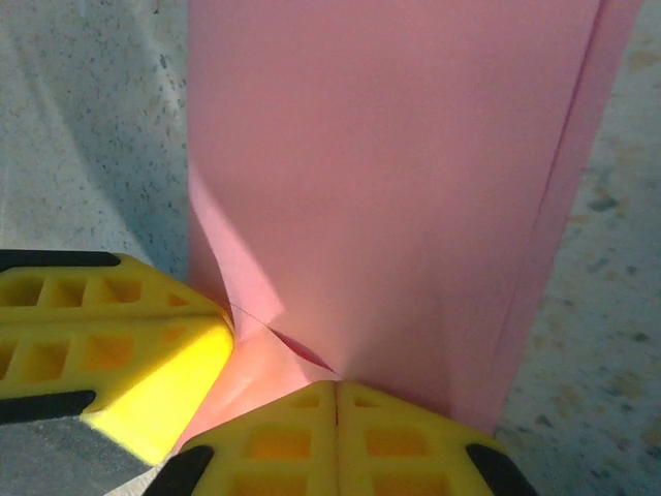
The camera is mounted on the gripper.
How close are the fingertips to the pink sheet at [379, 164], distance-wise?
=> 5.4 cm
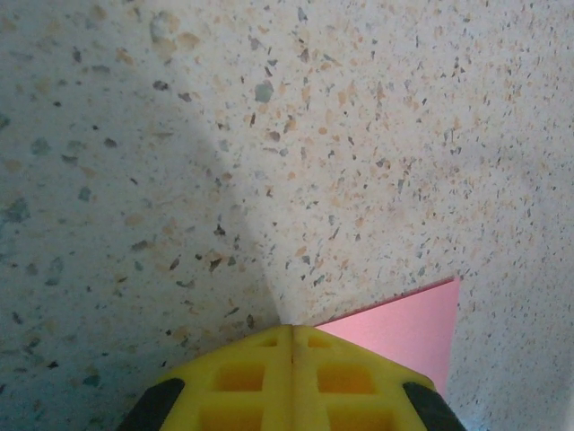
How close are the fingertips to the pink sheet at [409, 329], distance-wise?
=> 5.5 cm
